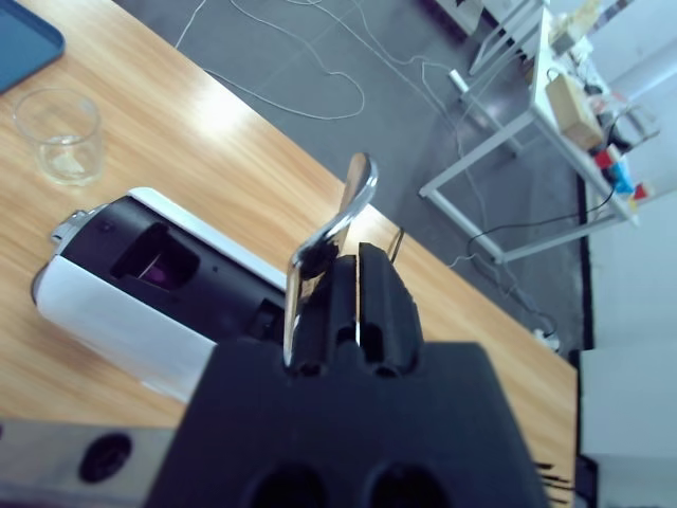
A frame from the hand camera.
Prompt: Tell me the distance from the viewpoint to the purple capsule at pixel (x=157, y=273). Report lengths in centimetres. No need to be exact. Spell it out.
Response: twenty centimetres

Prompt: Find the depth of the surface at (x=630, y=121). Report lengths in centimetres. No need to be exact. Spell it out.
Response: one hundred forty-four centimetres

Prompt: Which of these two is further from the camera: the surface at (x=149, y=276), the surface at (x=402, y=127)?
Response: the surface at (x=402, y=127)

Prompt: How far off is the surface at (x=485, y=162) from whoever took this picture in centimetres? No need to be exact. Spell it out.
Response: two hundred forty-seven centimetres

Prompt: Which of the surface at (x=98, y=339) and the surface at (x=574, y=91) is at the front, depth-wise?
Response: the surface at (x=98, y=339)

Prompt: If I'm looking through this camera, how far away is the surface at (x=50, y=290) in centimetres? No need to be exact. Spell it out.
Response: sixteen centimetres

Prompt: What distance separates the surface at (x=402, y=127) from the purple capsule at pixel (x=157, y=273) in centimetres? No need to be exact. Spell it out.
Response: two hundred twelve centimetres

